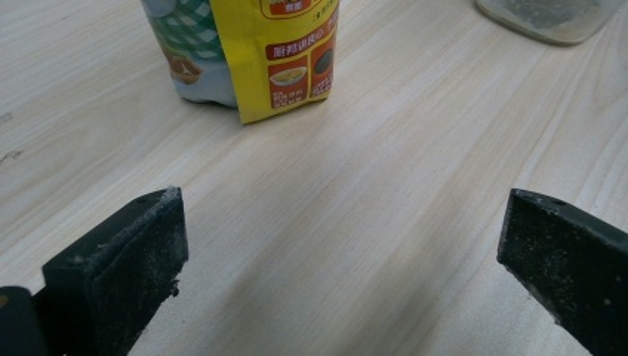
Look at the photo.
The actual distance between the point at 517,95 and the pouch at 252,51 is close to 13.7 cm.
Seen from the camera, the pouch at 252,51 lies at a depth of 11.3 cm.
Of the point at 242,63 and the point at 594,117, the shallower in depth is the point at 242,63.
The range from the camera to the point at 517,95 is 16.5 cm.
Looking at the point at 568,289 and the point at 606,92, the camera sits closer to the point at 568,289.
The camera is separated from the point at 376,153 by 14.8 cm.
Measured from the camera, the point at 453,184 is 14.0 cm away.
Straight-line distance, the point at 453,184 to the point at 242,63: 10.0 cm.
